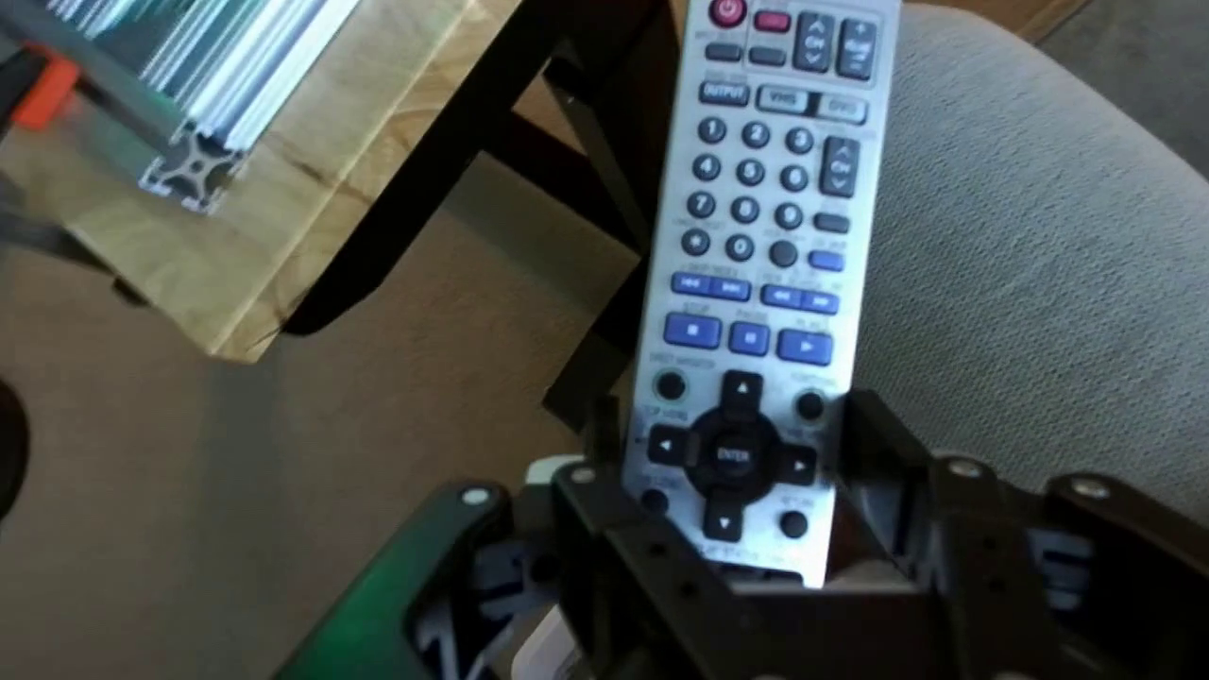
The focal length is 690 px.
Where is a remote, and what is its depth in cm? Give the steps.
Pixel: (787, 62)
Edges: (651, 266), (862, 294)
Span in the image = √((862 - 651)² + (294 - 266)²) = 213 px
True span ≈ 5.1 cm
Distance = focal length × true span / span in the image = 690 × 5.1 / 213 = 16.5 cm
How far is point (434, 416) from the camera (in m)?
1.24
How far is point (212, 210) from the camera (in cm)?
35.2
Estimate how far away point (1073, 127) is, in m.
0.37
